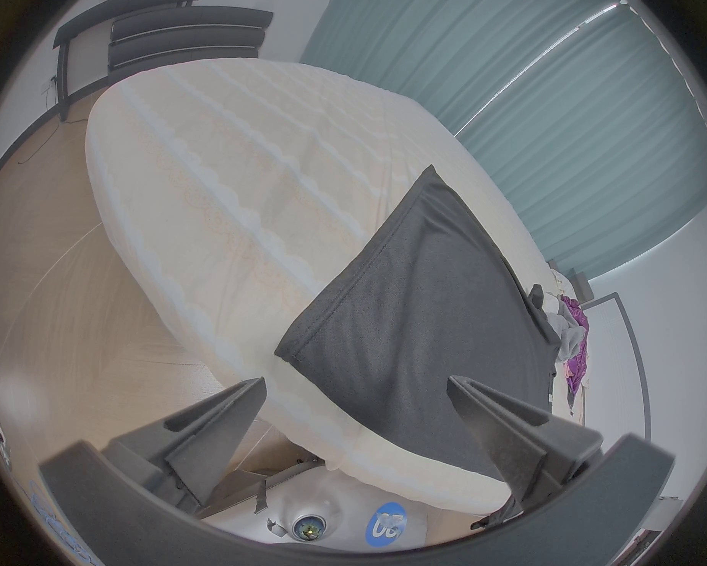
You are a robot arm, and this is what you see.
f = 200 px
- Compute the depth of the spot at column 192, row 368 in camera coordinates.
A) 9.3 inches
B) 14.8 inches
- B)
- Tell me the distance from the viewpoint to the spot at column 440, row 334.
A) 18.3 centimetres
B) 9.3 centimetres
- A)
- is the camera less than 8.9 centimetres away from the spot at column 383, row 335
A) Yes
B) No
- B)
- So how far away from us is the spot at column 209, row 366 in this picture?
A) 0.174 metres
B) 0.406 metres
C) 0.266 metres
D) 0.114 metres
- D)
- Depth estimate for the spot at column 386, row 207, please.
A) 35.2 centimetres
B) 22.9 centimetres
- B)
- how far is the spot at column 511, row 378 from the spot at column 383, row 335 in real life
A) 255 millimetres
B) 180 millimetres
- A)
